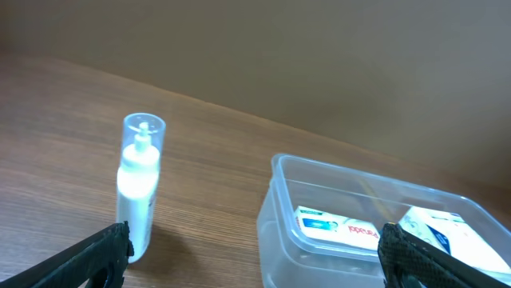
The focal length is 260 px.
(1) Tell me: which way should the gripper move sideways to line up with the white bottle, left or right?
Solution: left
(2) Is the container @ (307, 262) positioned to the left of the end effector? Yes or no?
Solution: No.
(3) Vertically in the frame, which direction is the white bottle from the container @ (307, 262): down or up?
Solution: up
